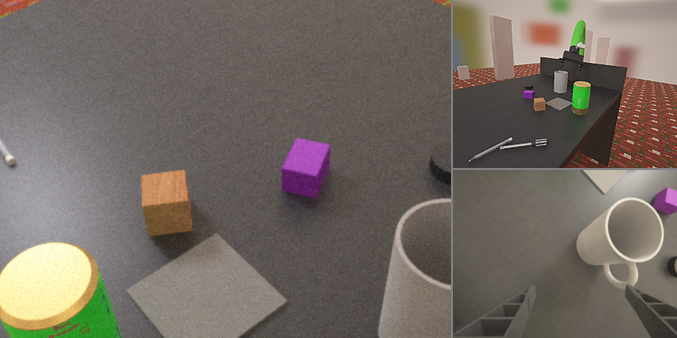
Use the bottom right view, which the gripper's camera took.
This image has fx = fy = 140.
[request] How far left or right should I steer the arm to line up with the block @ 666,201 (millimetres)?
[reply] right by 187mm
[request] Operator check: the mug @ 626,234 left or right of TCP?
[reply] right
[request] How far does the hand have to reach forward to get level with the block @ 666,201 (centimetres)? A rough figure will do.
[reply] 17cm
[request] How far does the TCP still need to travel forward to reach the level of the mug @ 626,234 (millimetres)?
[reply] 95mm
